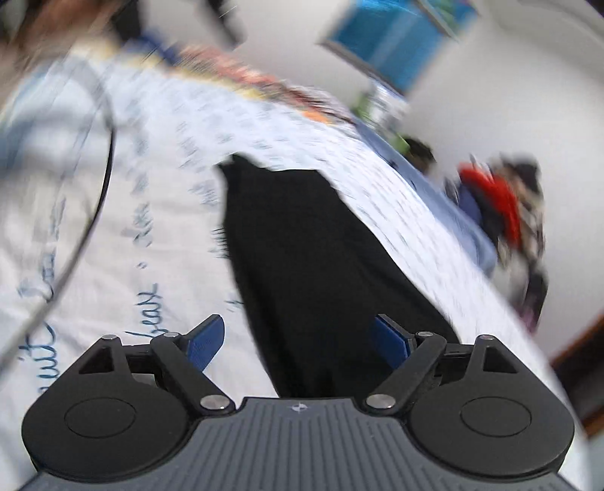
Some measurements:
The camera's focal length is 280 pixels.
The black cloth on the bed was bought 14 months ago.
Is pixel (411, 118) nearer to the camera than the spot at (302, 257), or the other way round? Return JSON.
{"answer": "spot at (302, 257)"}
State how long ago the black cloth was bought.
The black cloth was bought 14 months ago.
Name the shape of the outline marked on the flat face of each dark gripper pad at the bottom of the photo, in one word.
Oval
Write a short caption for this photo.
A gripper faces a piece of black cloth lying on a white bedspread printed with blue handwriting.
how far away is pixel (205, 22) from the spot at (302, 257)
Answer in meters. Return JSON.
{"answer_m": 2.12}
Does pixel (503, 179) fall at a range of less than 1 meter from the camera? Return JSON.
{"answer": false}
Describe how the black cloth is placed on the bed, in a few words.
Laid out flat
